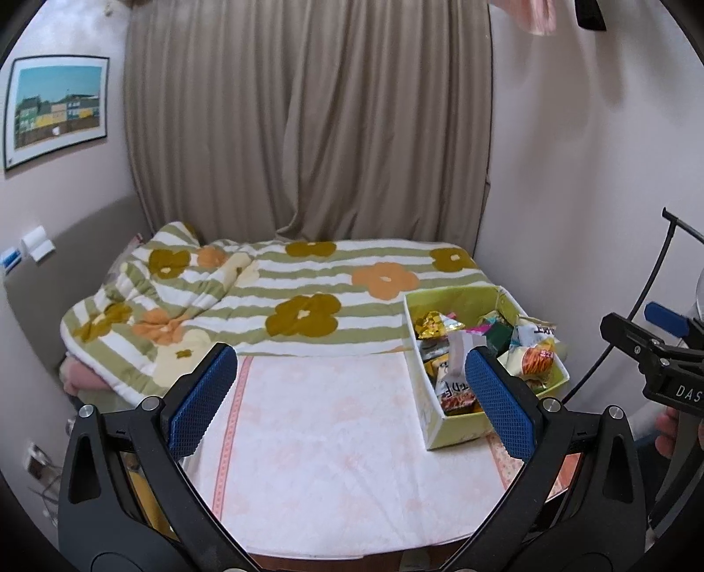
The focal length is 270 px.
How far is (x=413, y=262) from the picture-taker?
1302 millimetres

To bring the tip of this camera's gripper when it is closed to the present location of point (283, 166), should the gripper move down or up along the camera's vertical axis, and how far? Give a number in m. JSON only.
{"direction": "up", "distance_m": 0.562}

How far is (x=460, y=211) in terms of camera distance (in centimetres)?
152.1

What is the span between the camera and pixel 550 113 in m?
0.77

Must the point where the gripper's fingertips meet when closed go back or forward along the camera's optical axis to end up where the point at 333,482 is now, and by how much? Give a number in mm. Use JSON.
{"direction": "forward", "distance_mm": 192}

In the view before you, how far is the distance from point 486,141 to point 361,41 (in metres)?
0.89

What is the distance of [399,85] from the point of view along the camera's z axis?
117.8cm

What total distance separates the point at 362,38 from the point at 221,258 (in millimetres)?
1330

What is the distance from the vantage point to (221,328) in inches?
34.34

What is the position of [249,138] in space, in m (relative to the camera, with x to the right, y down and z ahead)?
(-0.558, -0.719, 1.274)

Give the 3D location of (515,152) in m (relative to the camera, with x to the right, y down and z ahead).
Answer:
(0.820, -0.594, 1.084)

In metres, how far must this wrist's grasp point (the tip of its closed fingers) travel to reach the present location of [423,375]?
0.30

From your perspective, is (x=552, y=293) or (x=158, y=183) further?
(x=158, y=183)

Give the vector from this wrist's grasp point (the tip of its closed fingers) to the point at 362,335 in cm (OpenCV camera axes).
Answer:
(3.5, 18.3, 75.4)

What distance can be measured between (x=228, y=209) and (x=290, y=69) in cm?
88.5

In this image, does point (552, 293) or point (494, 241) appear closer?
point (552, 293)

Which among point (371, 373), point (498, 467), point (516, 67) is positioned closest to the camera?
point (498, 467)

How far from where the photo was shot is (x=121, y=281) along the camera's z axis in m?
0.81

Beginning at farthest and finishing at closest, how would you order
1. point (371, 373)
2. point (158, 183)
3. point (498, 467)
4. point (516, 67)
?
point (158, 183), point (516, 67), point (371, 373), point (498, 467)

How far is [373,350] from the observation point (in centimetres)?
81.8

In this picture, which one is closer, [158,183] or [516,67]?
[516,67]

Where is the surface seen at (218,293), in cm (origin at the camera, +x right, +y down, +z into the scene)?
(-54.6, 9.5, 101.5)

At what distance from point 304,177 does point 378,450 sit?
1318 millimetres

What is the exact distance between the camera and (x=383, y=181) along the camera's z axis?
1.47 meters

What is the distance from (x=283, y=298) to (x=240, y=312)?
0.18 metres

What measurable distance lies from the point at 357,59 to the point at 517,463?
1614 millimetres

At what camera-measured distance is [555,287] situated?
887 millimetres
